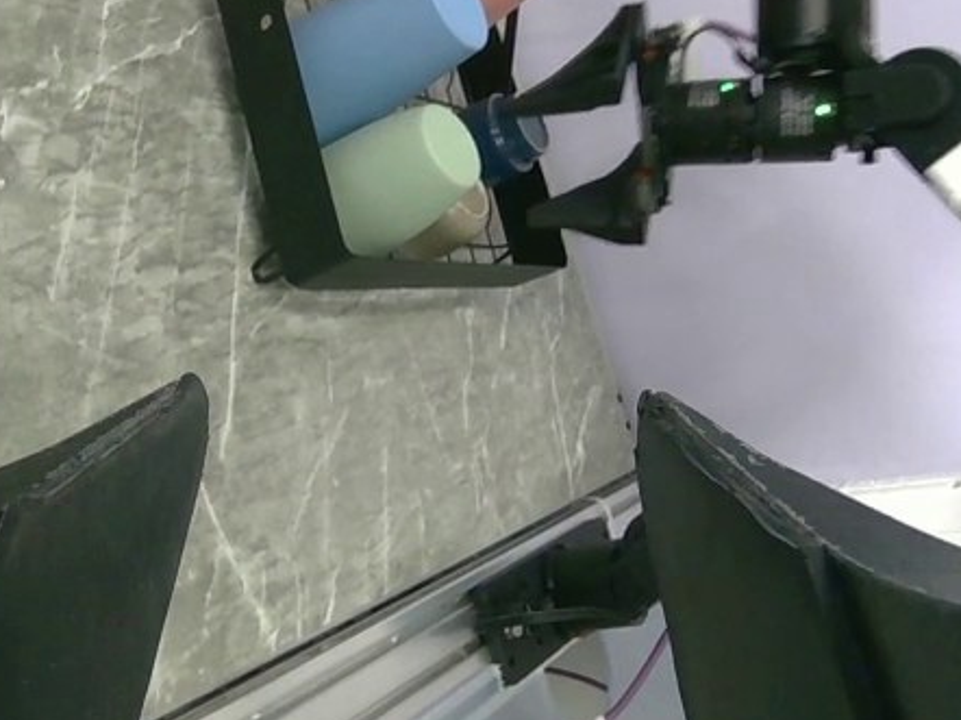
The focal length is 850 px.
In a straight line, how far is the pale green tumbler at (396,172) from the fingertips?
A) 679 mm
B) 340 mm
B
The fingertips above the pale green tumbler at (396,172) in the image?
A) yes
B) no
B
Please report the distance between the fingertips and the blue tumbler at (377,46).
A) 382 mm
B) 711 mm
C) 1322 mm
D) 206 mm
A
